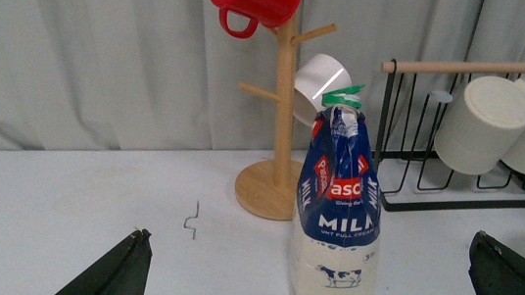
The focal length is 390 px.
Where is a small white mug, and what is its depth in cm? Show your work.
Position in the image: (493, 112)
Edge pixels: (448, 165), (517, 80)
Apparent size = sqrt((517 - 448)^2 + (165 - 80)^2) = 109 px
Actual size ≈ 12.2 cm
Distance = focal length * actual size / apparent size = 390 * 12.2 / 109 = 43.7 cm
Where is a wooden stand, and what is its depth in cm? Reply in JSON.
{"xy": [265, 184], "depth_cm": 52.9}
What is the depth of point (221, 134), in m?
0.60
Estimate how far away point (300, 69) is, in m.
0.52
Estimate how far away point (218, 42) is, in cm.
49.7
